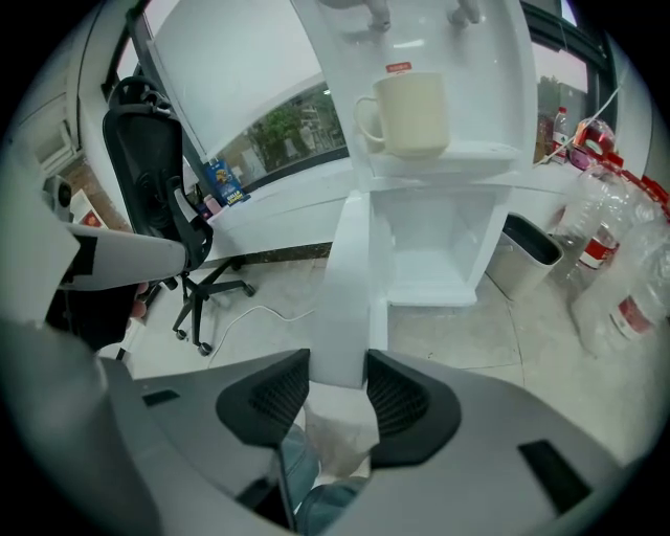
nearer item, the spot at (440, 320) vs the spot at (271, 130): the spot at (440, 320)
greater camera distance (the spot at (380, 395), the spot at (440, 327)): the spot at (440, 327)
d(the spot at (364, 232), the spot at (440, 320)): 17.3 inches
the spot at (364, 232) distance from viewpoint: 6.3 inches
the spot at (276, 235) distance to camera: 30.2 inches
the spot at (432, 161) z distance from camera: 6.4 inches
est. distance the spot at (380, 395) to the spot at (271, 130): 44.0 inches
